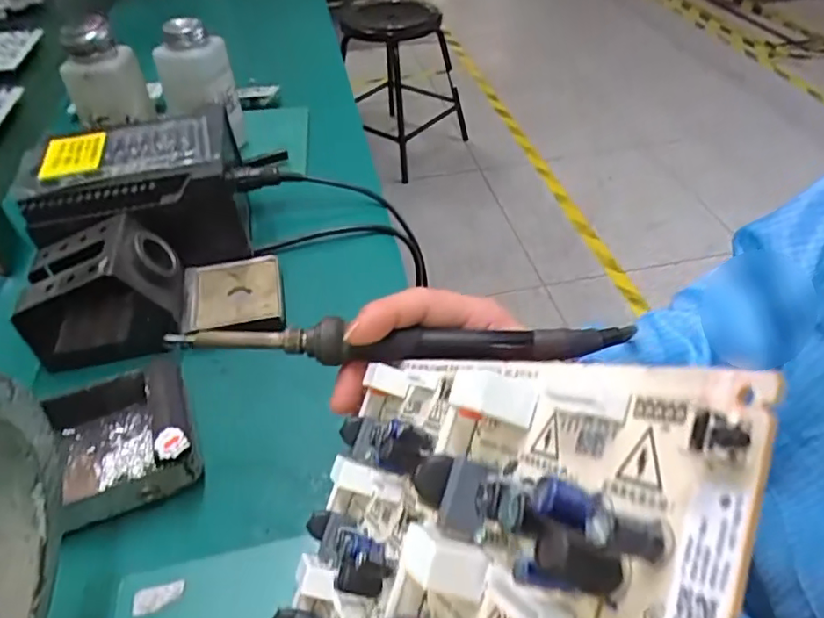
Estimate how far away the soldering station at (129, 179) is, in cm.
44.2
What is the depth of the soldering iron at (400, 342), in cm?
26.8
